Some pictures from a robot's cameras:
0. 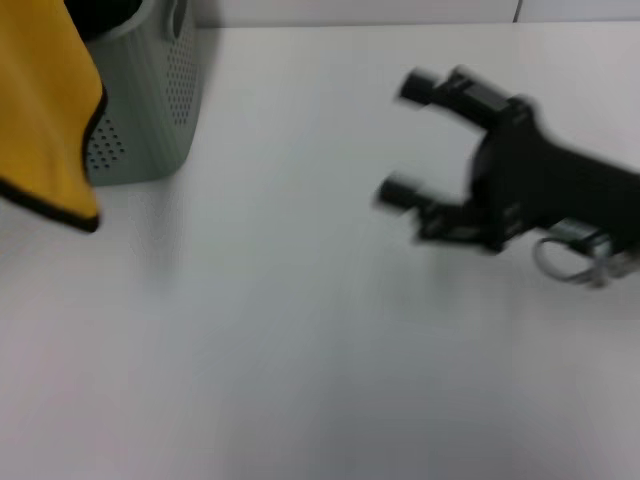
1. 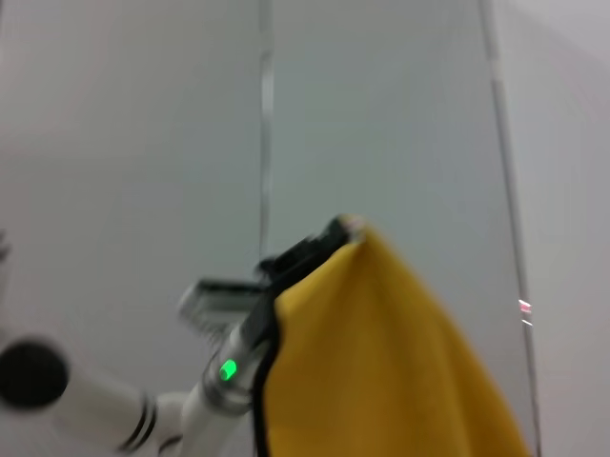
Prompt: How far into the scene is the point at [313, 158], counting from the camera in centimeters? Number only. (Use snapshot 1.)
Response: 85.6

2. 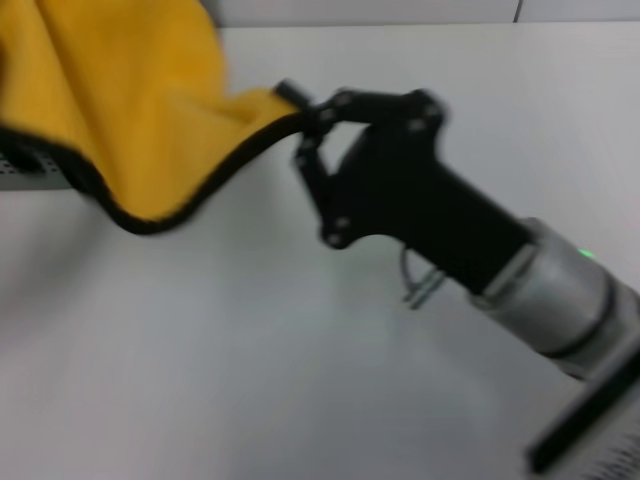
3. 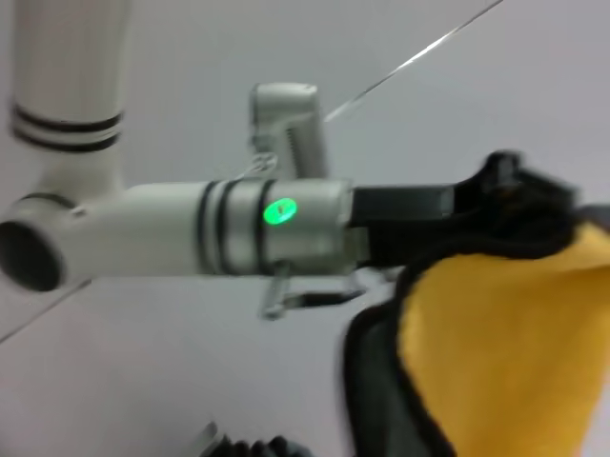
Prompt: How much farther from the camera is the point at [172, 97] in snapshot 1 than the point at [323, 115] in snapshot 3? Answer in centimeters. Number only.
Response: 16.7

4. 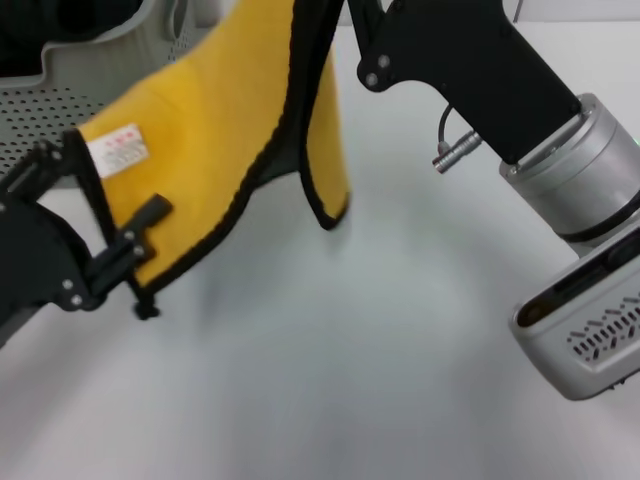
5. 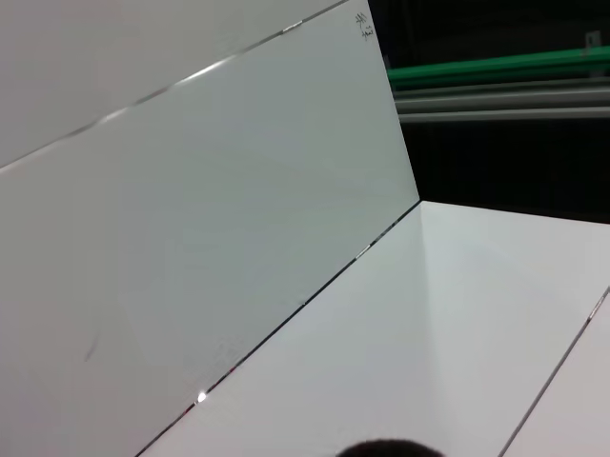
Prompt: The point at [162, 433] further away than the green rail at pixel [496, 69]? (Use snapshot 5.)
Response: No.

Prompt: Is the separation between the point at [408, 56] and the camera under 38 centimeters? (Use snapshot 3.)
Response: No.

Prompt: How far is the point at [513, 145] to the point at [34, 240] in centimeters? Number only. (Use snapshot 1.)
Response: 70.5

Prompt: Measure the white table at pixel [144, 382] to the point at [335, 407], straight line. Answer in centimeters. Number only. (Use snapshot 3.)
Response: 25.4

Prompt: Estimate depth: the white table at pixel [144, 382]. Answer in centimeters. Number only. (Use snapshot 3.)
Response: 61.5

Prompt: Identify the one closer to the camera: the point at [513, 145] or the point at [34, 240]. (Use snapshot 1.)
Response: point at [34, 240]

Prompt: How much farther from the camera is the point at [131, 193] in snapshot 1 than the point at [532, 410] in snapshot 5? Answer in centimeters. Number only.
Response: 17.6

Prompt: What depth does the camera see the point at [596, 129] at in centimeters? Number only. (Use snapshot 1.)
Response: 73.6

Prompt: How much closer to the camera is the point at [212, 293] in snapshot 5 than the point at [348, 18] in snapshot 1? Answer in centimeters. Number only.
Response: 15.7

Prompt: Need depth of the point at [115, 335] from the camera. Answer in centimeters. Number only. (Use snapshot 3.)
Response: 59.4

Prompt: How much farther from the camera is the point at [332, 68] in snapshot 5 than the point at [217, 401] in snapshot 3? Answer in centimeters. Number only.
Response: 20.4

